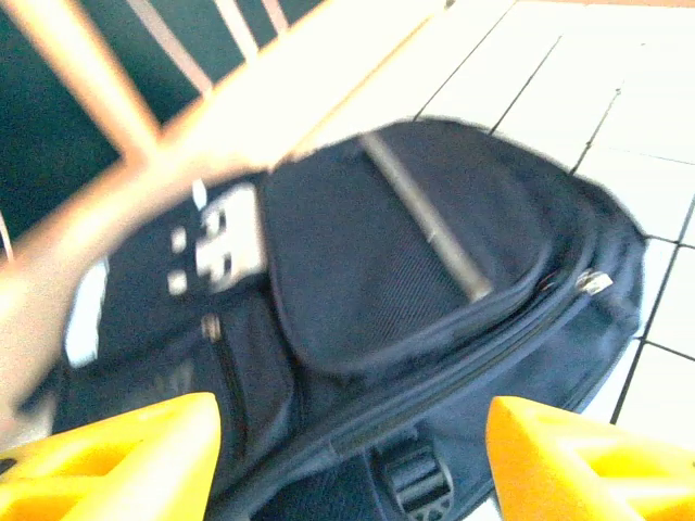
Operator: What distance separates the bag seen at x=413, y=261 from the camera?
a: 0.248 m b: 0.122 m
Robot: a: 0.248 m
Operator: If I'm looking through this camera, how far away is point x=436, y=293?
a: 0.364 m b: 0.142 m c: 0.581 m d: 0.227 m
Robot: d: 0.227 m
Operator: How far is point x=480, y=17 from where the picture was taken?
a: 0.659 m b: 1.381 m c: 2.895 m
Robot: a: 0.659 m
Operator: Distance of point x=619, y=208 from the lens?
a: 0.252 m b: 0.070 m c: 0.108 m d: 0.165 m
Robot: a: 0.252 m
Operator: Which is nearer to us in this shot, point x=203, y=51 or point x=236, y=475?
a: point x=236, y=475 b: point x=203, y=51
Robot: a: point x=236, y=475
